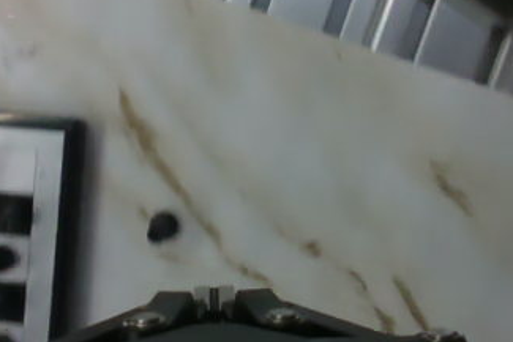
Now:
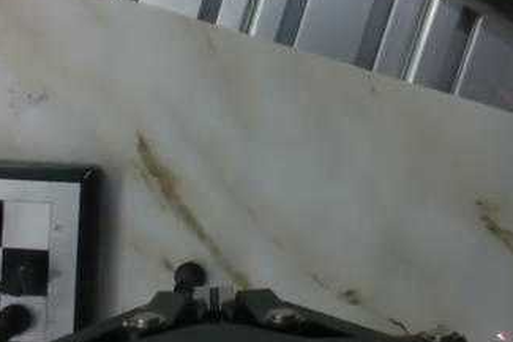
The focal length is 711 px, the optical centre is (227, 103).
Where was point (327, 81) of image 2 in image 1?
[297, 46]
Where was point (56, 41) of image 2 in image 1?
[47, 1]
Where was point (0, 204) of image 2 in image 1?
out of view
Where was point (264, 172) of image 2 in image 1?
[236, 129]
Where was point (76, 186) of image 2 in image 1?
[60, 136]
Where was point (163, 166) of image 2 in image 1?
[142, 120]
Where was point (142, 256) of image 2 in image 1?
[120, 204]
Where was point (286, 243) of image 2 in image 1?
[254, 196]
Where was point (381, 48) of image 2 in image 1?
[348, 16]
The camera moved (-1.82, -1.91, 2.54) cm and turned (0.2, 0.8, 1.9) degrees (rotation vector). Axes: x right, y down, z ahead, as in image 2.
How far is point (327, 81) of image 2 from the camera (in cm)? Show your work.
Same point in image 1: (297, 46)
Lens distortion: small
Without the rotation = (297, 46) rotated by (-0.2, -0.8, -1.9) degrees = (285, 46)
Disparity in x = 285 - 327 = -42 px
Pixels from centre = 285 - 227 = 58 px
Depth = (focal length * move right - pixels from centre * move ahead) / disparity = (711 * (-1.82) - 58 * 2.54) / (-42) = (-1294.02 - 147.32) / (-42) = -1441.34 / (-42) = 34.3 cm
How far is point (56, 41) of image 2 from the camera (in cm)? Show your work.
Same point in image 1: (47, 1)
Lens distortion: small
Without the rotation = (47, 1) rotated by (-0.2, -0.8, -1.9) degrees = (33, 9)
Disparity in y = 9 - 41 = -32 px
Pixels from centre = 9 - 103 = -94 px
Depth = (focal length * move down - pixels from centre * move ahead) / disparity = (711 * (-1.91) - (-94) * 2.54) / (-32) = (-1358.01 - (-238.76)) / (-32) = -1119.25 / (-32) = 35.0 cm
